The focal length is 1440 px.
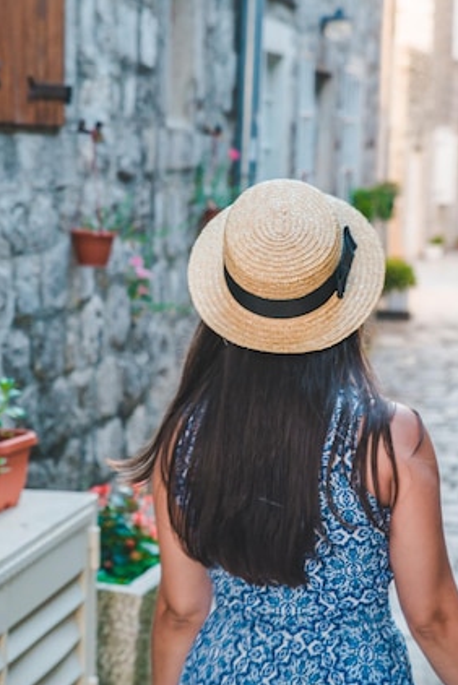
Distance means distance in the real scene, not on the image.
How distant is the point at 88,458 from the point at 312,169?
238 inches

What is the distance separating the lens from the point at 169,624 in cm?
231

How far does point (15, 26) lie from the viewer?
15.2 feet

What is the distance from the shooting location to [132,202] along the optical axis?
20.5 ft

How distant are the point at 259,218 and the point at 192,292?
0.20 meters

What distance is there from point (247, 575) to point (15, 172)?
2870mm

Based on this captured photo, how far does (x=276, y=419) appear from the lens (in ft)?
6.87

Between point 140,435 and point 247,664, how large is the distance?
451 cm

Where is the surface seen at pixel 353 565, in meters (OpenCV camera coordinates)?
(0.18, 0.33, 2.11)

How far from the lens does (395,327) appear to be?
14.5m

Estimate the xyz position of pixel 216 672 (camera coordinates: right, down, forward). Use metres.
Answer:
(-0.02, 0.50, 2.18)

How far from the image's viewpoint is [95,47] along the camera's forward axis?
18.4ft

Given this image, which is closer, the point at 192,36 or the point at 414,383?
the point at 192,36

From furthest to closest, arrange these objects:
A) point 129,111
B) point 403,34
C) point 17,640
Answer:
1. point 403,34
2. point 129,111
3. point 17,640

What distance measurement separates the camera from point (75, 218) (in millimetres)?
5452

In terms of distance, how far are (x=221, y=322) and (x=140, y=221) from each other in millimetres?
4362

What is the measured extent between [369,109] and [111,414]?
8.74 metres

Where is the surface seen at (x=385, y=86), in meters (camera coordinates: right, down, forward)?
(1.80, -2.94, 16.48)

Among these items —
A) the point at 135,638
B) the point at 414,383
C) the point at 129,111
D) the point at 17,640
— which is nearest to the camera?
the point at 17,640

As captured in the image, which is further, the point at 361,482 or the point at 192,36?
the point at 192,36

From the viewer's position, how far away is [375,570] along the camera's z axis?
84.2 inches

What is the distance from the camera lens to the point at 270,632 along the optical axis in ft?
7.08

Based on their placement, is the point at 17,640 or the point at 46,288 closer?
the point at 17,640
